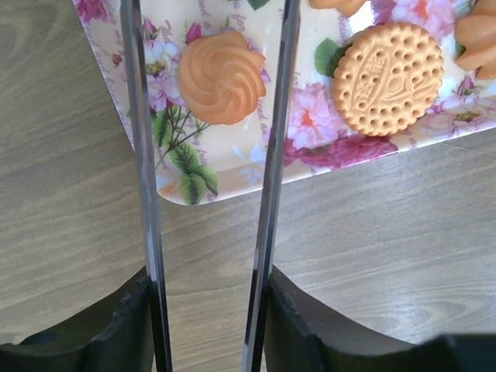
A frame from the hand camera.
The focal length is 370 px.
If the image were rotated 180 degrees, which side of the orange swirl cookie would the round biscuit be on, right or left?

left

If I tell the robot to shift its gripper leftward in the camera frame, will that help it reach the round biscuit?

no

